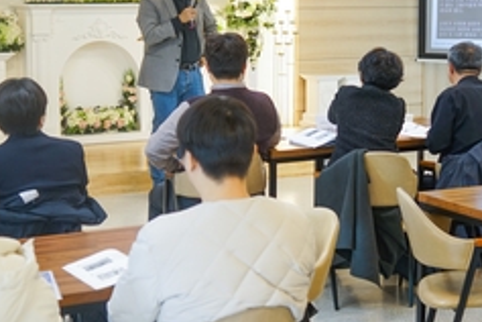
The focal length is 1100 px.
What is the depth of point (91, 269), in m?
3.35
